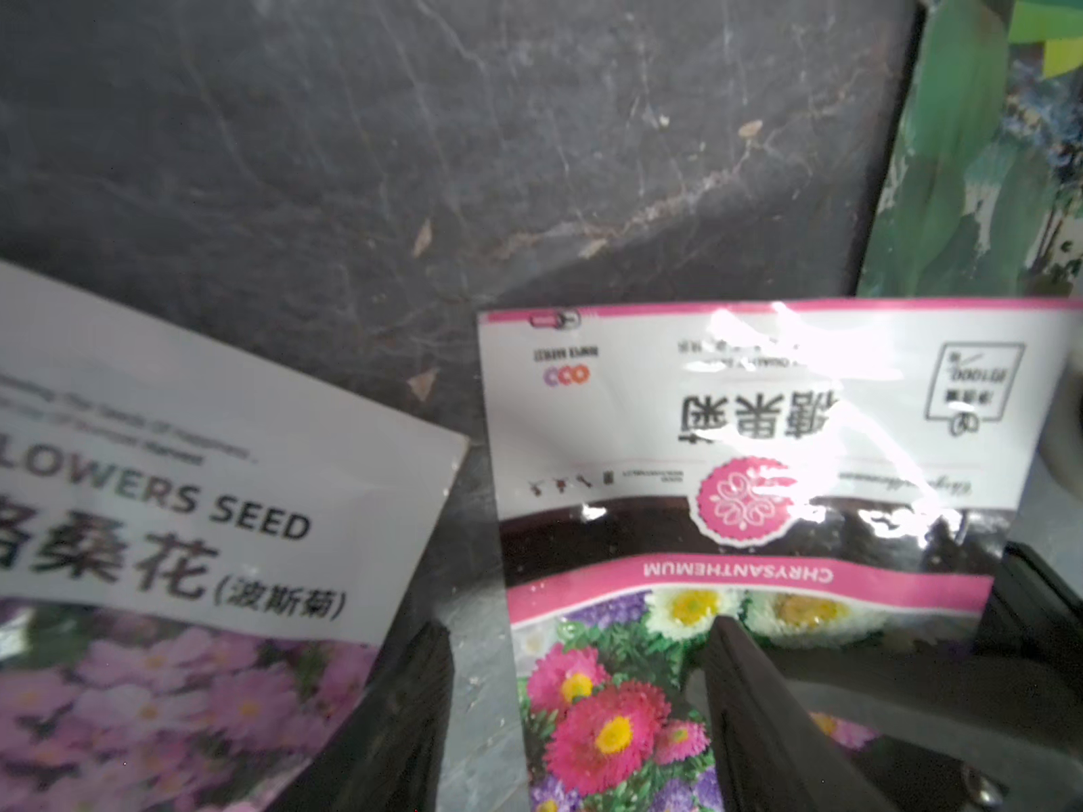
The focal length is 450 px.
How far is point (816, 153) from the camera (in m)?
0.114
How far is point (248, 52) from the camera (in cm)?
6.5
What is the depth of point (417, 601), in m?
0.093
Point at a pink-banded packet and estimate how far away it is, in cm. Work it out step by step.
Location: (769, 463)
Edge pixels: (503, 563), (1001, 550)
Span in the image = √((1001 - 503)² + (563 - 550)²) = 498 px
Real span ≈ 10.8 cm
Depth = focal length · real span / span in the image = 450 · 10.8 / 498 = 9.8 cm
